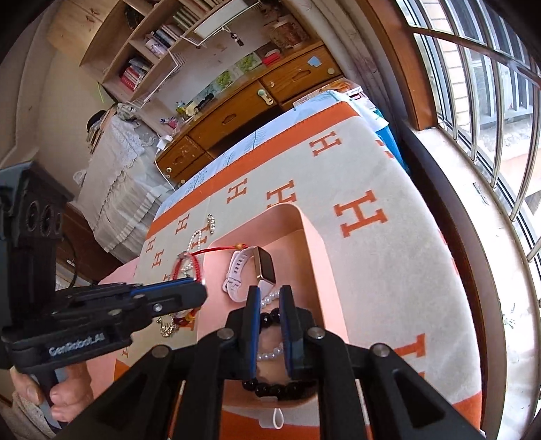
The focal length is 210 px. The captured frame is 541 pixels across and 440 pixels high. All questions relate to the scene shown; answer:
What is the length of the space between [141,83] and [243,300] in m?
1.48

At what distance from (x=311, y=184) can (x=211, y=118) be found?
0.93m

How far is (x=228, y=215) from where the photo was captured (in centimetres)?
35.2

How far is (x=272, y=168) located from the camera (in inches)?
13.81

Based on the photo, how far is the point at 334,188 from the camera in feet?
0.79

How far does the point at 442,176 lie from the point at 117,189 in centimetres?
192.7

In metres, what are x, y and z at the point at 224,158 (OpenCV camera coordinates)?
(-0.123, -0.166, 0.544)

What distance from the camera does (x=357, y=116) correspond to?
11.63 inches

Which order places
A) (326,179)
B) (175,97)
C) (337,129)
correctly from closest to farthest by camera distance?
(326,179), (337,129), (175,97)

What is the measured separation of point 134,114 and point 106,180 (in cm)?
63.3

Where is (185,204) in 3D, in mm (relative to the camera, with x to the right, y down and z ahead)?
(-219, -42, 520)

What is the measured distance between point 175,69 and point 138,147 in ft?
1.93

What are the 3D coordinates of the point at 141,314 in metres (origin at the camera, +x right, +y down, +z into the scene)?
(-0.072, 0.051, 0.094)

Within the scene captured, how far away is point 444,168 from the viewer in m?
0.50

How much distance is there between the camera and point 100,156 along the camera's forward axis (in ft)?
4.18

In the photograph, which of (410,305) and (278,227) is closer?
(410,305)

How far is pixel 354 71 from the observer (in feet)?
2.33

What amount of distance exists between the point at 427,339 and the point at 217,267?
8.86 inches

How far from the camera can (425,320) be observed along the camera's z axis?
11.1 centimetres

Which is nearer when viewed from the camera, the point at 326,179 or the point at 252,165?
the point at 326,179

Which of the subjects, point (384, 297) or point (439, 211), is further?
point (439, 211)

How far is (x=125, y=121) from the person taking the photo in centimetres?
111.2

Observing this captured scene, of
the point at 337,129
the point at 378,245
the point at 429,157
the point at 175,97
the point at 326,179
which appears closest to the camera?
the point at 378,245
